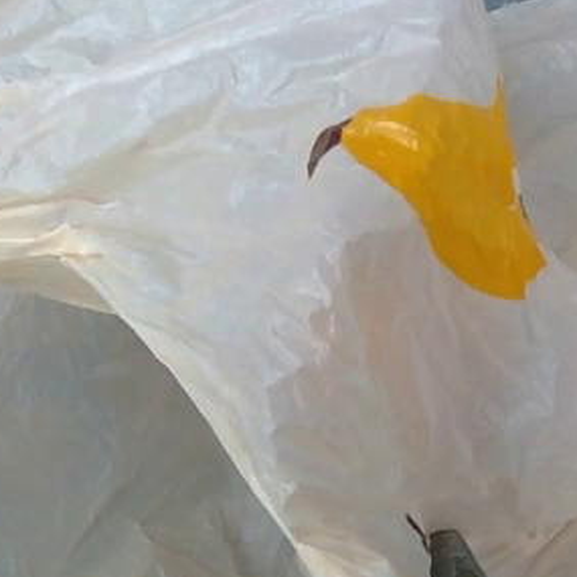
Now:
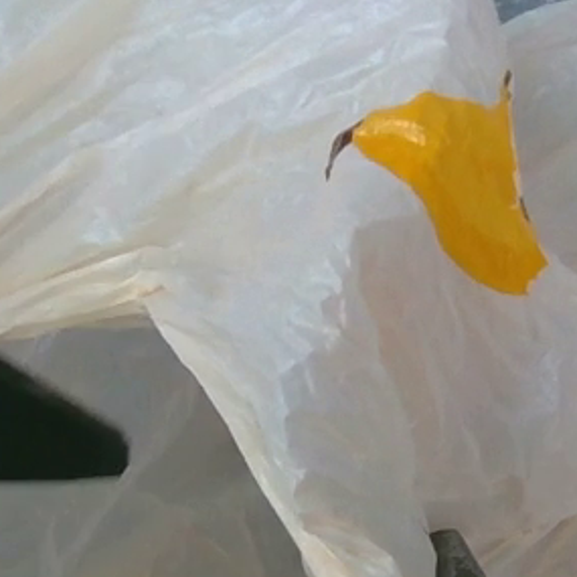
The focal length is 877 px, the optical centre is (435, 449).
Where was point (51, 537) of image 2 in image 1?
[32, 572]
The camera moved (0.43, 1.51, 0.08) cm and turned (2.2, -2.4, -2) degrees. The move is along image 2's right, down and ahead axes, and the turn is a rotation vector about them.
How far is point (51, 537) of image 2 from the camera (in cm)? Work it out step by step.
Same point in image 1: (32, 572)
Lens distortion: small
With the camera's turn undone = (32, 572) rotated by (-2.2, 2.4, 2) degrees = (69, 591)
Parallax in y = 591 - 537 = 54 px
Pixels from centre = 591 - 449 = 142 px
Depth = (focal length · move down - pixels from centre · move ahead) / parallax = (877 · 1.51 - 142 · 0.08) / 54 = (1324.27 - 11.36) / 54 = 1312.91 / 54 = 24.3 cm
